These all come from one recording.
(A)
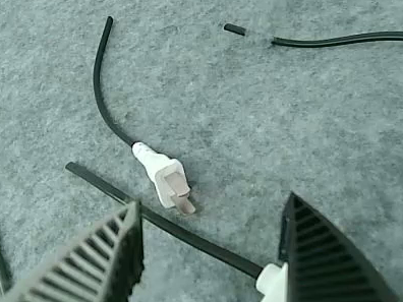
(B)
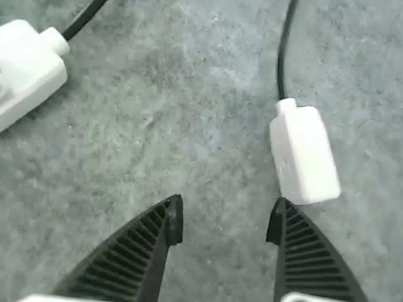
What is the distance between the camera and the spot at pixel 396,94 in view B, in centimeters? About 21.5 cm from the camera.
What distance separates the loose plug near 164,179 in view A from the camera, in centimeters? Estimated at 21.3 cm.
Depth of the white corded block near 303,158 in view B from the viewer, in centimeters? Maybe 15.6 cm.
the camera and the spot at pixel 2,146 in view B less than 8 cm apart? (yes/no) No.
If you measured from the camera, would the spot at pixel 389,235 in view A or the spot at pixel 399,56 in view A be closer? That's the spot at pixel 389,235 in view A.
